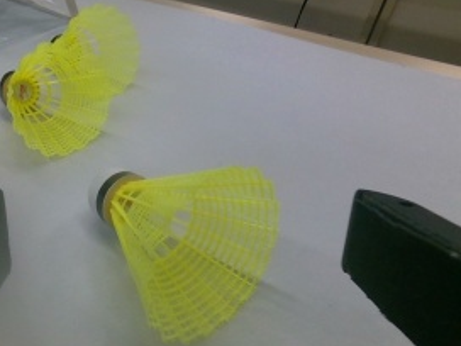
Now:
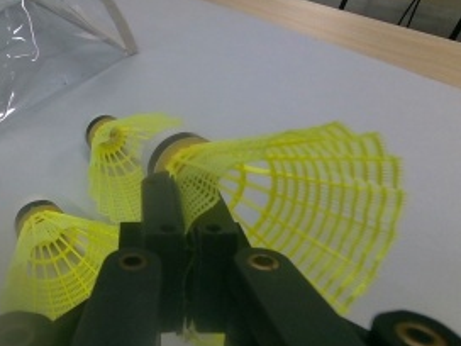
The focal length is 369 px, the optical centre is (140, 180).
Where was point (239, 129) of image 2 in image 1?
[165, 58]
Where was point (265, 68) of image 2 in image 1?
[179, 31]
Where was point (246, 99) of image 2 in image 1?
[168, 44]
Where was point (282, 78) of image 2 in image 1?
[192, 35]
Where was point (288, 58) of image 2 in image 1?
[195, 26]
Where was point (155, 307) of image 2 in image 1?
on the gripper
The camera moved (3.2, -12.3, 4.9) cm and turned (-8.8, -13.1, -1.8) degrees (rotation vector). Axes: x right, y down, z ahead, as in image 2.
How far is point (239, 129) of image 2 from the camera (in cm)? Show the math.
In image 1: (165, 58)
Lens distortion: small
With the camera's turn undone = (165, 58) rotated by (8.8, 13.1, 1.8) degrees = (263, -14)
Parallax in y = -14 - 129 = -143 px
Pixels from centre = -14 - 180 = -194 px
Depth = (focal length · move down - pixels from centre · move ahead) / parallax = (369 · (-12.3) - (-194) · 4.9) / (-143) = (-4538.7 - (-950.6)) / (-143) = -3588.1 / (-143) = 25.1 cm
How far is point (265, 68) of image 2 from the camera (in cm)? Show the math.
In image 1: (179, 31)
Lens distortion: small
With the camera's turn undone = (179, 31) rotated by (8.8, 13.1, 1.8) degrees = (282, -48)
Parallax in y = -48 - 68 = -116 px
Pixels from centre = -48 - 180 = -228 px
Depth = (focal length · move down - pixels from centre · move ahead) / parallax = (369 · (-12.3) - (-228) · 4.9) / (-116) = (-4538.7 - (-1117.2)) / (-116) = -3421.5 / (-116) = 29.5 cm
